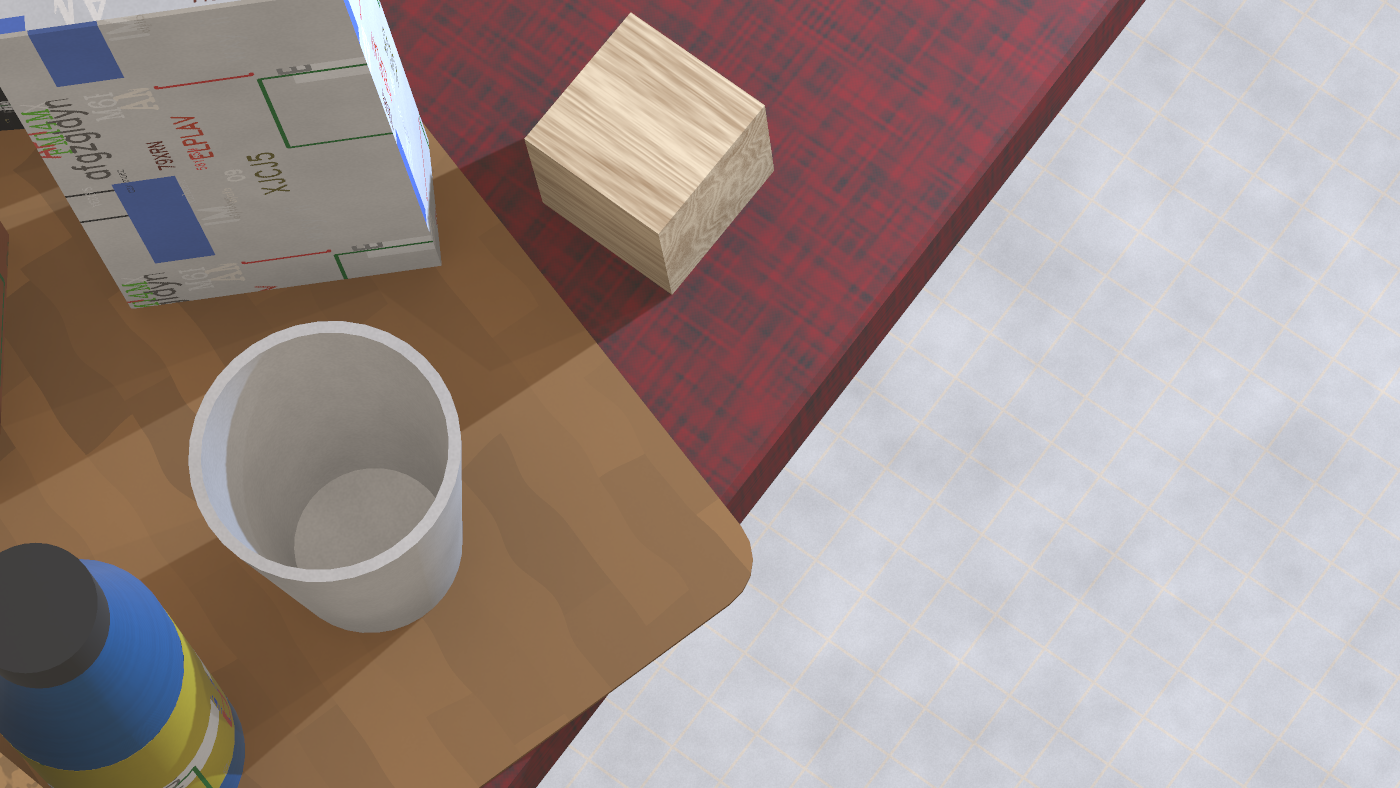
> 600 millimetres — is the block near (x=651, y=152) closer than that to the camera?
Nope.
> Along the viewing direction, how far away is pixel (x=94, y=199)?
987 millimetres.
> Is the bottle near (x=106, y=681) at less than 2200 millimetres from the camera?
Yep.
